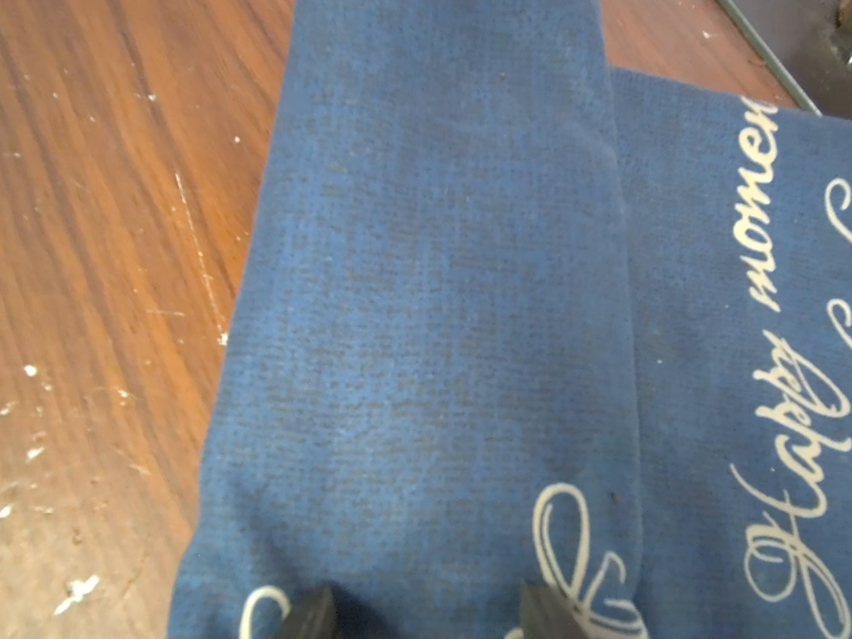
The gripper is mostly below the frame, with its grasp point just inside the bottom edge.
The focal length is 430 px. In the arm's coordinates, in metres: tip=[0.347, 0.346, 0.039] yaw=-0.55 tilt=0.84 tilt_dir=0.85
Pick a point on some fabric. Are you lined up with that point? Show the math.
Fabric: pixel (527, 388)
Spot straight below the gripper: (397, 613)
Offset right in the picture ≈ 0.030 m
Offset up in the picture ≈ 0.047 m
Picture right, in the arm's axes = (cos(yaw), sin(yaw)) = (cos(-0.55), sin(-0.55)) = (0.853, -0.523)
Picture up, in the arm's axes = (-sin(yaw), cos(yaw)) = (0.523, 0.853)
Move = offset right · picture right + offset up · picture up = 0.030 · (0.853, -0.523) + 0.047 · (0.523, 0.853) = (0.050, 0.024) m
Target = tip + move = (0.347, 0.346) + (0.050, 0.024) = (0.397, 0.370) m
Length of the move = √(0.050² + 0.024²) = 0.055 m
Lined up (within 0.02 m)? 0.055 ≥ 0.02, so no
